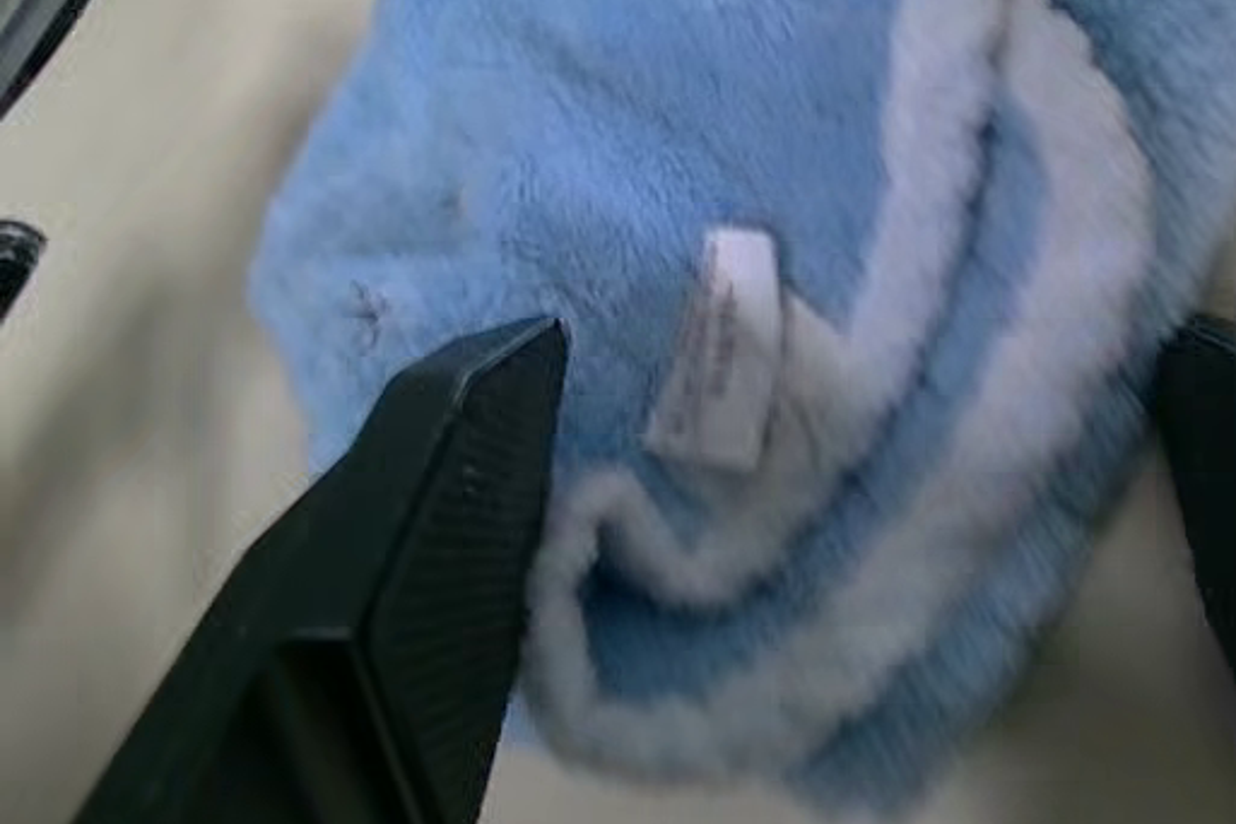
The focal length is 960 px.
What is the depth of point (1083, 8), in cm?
9.0
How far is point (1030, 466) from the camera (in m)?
0.083
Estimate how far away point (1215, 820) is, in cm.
7.7
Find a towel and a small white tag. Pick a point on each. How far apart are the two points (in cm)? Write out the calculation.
Towel: pixel (822, 51), depth ≈ 9.2 cm
Small white tag: pixel (709, 418), depth ≈ 9.0 cm
Offset in the image plane ≈ 3.7 cm
Depth offset = 9.2 − 9.0 = 0.2 cm
Total distance = √(offset in the image plane² + depth offset²) = √(3.7² + 0.2²) = 3.7 cm
